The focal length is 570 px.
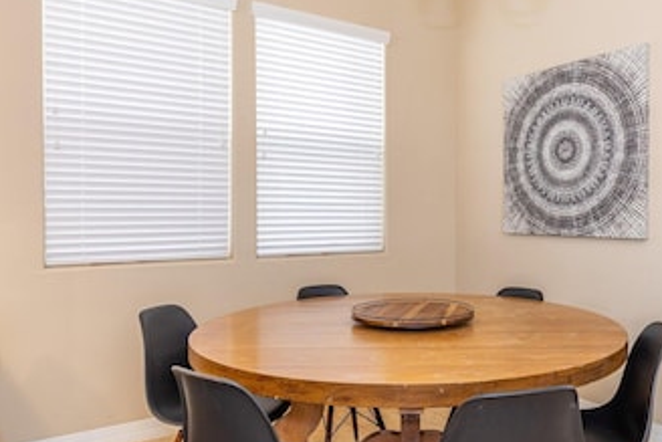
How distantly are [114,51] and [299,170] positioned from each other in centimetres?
118

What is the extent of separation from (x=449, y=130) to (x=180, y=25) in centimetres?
193

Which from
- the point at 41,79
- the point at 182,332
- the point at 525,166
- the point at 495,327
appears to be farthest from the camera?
the point at 525,166

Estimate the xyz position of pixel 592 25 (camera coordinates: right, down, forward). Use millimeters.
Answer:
(1493, -1117, 3033)

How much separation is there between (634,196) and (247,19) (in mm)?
2402

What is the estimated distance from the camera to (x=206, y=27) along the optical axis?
10.9ft

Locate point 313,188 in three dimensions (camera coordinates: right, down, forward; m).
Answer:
(-0.08, -0.21, 3.65)

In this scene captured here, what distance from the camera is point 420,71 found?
13.1ft

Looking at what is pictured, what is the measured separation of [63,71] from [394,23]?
204 cm

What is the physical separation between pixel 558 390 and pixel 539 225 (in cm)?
241

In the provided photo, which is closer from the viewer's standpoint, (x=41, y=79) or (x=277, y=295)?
(x=41, y=79)

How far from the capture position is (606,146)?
2.95 m

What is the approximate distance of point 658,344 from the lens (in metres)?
1.70

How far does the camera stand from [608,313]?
299 cm

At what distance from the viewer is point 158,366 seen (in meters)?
2.36

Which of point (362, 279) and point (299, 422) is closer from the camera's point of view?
point (299, 422)

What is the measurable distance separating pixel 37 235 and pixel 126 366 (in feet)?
2.58

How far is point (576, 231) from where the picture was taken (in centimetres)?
315

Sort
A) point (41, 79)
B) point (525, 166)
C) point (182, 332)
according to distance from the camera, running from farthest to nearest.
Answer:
1. point (525, 166)
2. point (41, 79)
3. point (182, 332)

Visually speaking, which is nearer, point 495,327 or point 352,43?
point 495,327

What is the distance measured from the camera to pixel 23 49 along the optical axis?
2920 millimetres

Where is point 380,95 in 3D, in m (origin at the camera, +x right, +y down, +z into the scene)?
(0.36, -0.86, 3.87)

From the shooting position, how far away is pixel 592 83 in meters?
3.03
